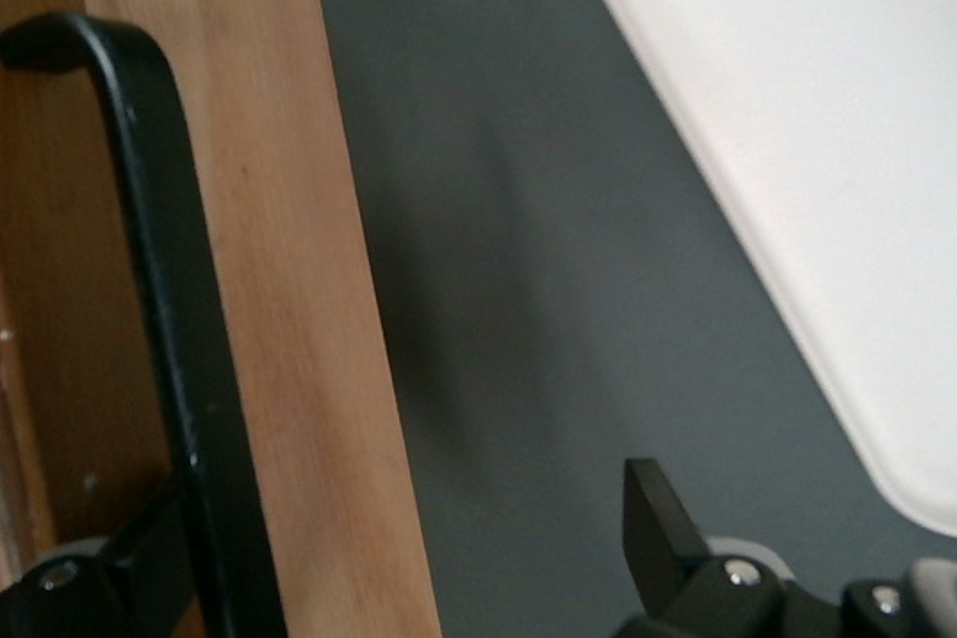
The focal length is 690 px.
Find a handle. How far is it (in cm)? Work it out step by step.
Position in the image: (232, 565)
Edge pixels: (66, 13), (283, 613)
Size in the image = √((283 − 66)² + (613 − 13)²) = 638 px
True size ≈ 10.9 cm
Distance = focal length × true size / size in the image = 690 × 10.9 / 638 = 11.8 cm
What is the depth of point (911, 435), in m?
0.300
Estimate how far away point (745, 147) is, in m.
0.318
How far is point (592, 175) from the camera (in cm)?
35.3
